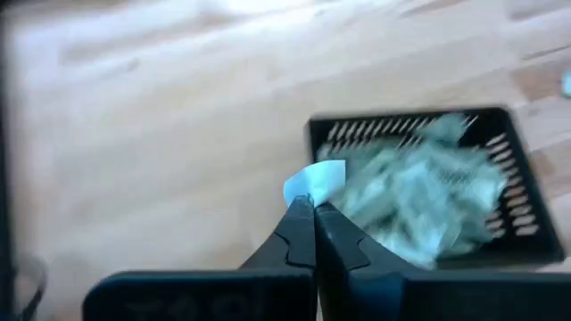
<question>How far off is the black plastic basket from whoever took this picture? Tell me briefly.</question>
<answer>It's 8.0 in away.</answer>
